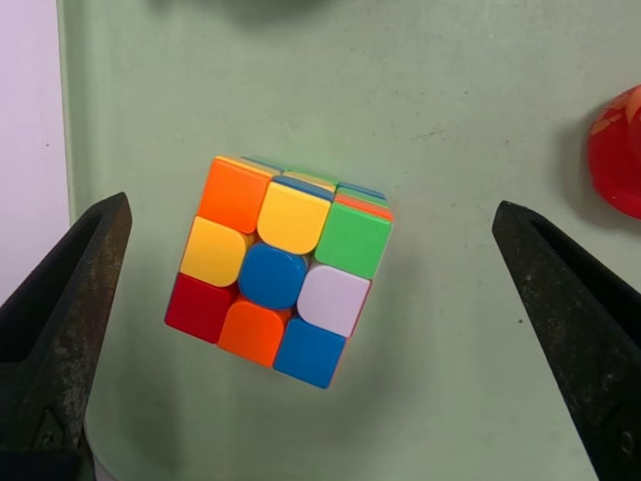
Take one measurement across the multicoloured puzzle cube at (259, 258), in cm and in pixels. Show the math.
True size ≈ 5.5 cm
Opposite edges: (189, 234), (366, 295)
Size in the image = √((366 − 189)² + (295 − 234)²) = 187 px
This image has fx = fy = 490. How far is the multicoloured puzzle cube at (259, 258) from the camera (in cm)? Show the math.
Distance = focal length × true size ÷ size in the image = 490 × 5.5 ÷ 187 = 14.4 cm
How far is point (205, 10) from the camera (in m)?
0.192
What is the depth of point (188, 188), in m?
0.205
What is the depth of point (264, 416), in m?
0.214
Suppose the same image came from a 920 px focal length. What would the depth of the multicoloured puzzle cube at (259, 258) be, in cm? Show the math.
Distance = focal length × true size ÷ size in the image = 920 × 5.5 ÷ 187 = 27.1 cm
